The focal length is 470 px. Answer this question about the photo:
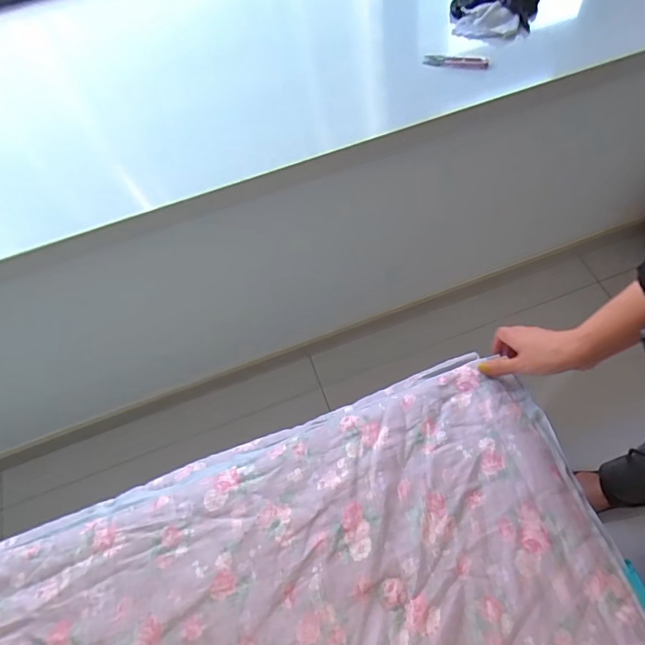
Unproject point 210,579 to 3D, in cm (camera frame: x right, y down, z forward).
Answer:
(-11.0, 25.8, 47.1)

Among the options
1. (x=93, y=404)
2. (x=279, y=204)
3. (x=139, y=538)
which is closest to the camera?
(x=139, y=538)

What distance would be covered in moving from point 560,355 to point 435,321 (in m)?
0.741

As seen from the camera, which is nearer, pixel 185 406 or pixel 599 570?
pixel 599 570

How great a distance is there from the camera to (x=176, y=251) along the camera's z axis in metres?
0.815

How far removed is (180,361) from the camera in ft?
3.673

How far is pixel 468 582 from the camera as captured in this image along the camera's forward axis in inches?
17.43

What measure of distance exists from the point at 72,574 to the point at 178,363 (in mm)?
647

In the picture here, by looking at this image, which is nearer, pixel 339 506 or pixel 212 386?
pixel 339 506

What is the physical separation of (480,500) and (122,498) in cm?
40.6

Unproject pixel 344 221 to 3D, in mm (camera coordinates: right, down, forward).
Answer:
(45, -185, 871)

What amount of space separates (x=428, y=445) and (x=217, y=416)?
80.0 centimetres

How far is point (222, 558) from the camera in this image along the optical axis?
482 mm

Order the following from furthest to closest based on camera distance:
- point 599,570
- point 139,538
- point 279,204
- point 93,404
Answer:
point 93,404
point 279,204
point 139,538
point 599,570

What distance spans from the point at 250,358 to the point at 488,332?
0.613m

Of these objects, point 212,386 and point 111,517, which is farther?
point 212,386

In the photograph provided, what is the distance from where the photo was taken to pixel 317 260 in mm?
957

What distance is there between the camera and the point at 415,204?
886 millimetres

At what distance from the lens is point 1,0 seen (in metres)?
1.025

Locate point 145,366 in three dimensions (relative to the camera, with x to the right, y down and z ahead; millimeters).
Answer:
(-397, 102, 1099)

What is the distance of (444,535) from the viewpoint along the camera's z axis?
46.5 cm

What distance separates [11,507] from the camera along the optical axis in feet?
3.740

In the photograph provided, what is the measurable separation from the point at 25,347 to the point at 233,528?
64.9 cm
